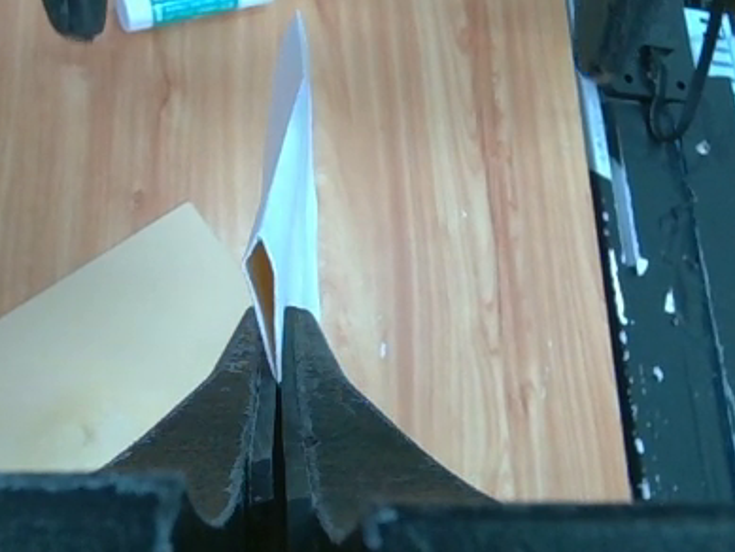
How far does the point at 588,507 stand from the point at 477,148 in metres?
0.44

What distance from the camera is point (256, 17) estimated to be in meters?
0.43

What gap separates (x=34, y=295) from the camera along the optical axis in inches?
13.92

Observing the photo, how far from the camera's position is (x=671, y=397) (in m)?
0.47

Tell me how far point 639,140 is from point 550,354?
15.4 centimetres

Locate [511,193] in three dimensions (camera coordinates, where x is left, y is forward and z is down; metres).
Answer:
(-0.079, 0.468, -0.047)

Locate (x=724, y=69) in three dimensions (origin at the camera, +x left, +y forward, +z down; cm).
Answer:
(-23.4, 55.5, -13.7)

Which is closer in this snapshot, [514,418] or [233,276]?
[233,276]

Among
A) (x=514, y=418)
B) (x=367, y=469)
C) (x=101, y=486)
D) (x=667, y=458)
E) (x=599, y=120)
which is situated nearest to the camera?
(x=101, y=486)

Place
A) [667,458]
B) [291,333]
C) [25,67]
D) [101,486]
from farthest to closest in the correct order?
[667,458]
[25,67]
[291,333]
[101,486]

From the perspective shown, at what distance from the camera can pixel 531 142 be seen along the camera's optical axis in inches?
18.97

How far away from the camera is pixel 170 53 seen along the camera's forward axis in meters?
0.41

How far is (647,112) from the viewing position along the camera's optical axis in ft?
1.71

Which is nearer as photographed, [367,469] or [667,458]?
[367,469]

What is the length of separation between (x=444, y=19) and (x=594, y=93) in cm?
10.5

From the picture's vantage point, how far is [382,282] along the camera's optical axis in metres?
0.42

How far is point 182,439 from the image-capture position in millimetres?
86

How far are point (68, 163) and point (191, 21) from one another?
0.338 ft

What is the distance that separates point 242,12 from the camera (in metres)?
0.43

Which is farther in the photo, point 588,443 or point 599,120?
point 599,120

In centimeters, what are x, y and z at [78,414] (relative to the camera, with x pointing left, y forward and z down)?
(12.7, 35.0, 6.1)

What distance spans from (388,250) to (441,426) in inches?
3.64
